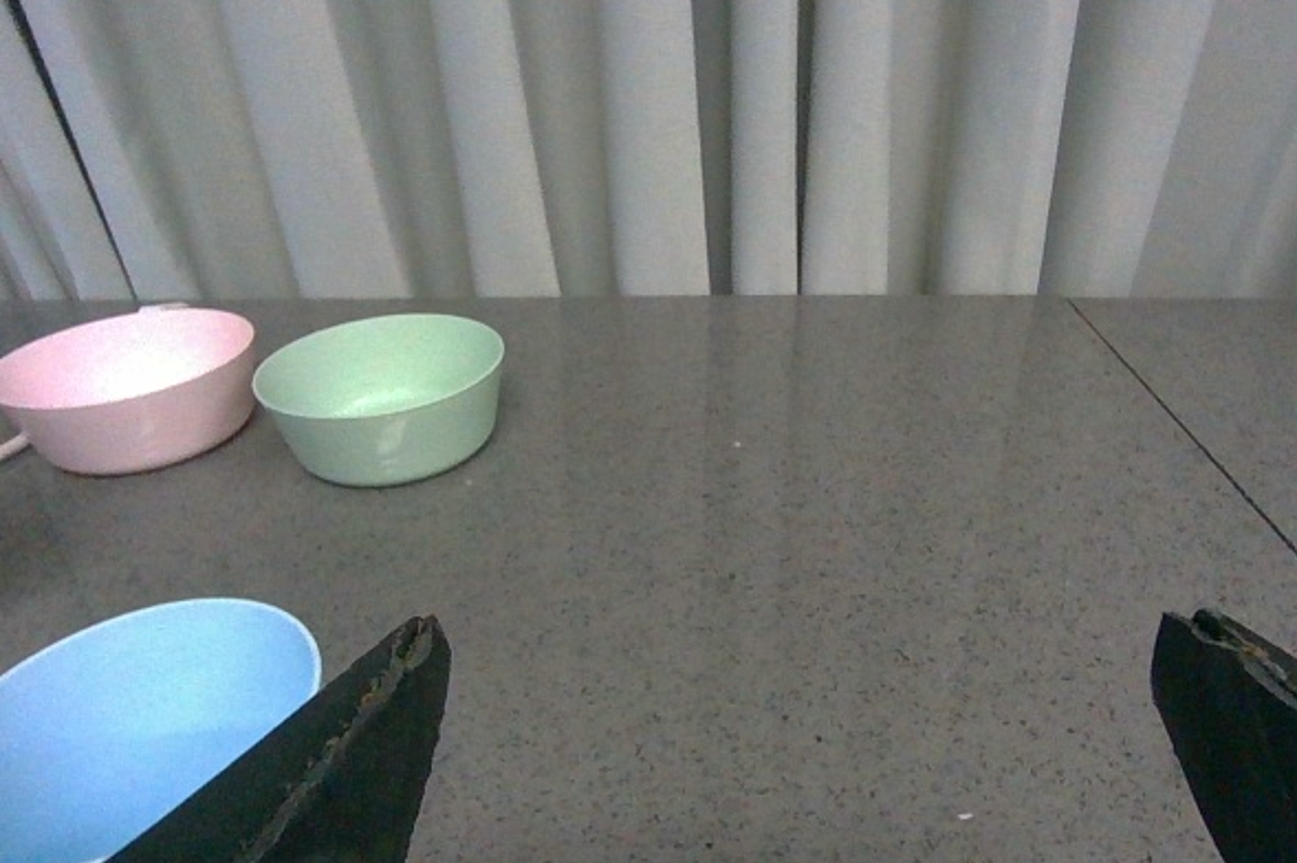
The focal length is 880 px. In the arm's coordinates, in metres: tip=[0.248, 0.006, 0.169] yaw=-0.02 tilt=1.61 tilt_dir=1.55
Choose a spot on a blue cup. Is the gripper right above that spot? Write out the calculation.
Blue cup: pixel (124, 714)
Spot straight below the gripper: below the image
Gap right in the image ≈ -0.161 m
Gap up in the image ≈ 0.085 m
Image right, in the arm's axes = (cos(yaw), sin(yaw)) = (cos(-0.02), sin(-0.02)) = (1.000, -0.020)
Image up, in the arm's axes = (-sin(yaw), cos(yaw)) = (0.020, 1.000)
Move = gap right · image right + gap up · image up = -0.161 · (1.000, -0.020) + 0.085 · (0.020, 1.000) = (-0.159, 0.088) m
New position = tip + move = (0.248, 0.006) + (-0.159, 0.088) = (0.089, 0.094) m
Length of the move = √((-0.159)² + 0.088²) = 0.182 m
Lined up (within 0.02 m)? 0.182 ≥ 0.02, so no
